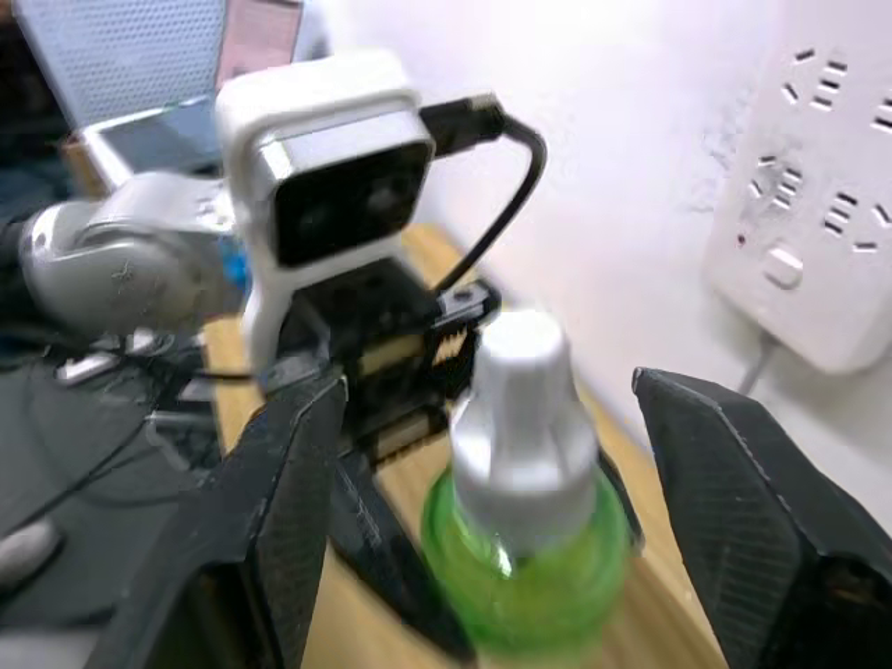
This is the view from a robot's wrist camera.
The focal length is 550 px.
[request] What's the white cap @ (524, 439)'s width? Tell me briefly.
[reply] My estimate is 24 mm.
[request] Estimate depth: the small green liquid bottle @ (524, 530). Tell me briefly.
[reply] Approximately 96 mm.
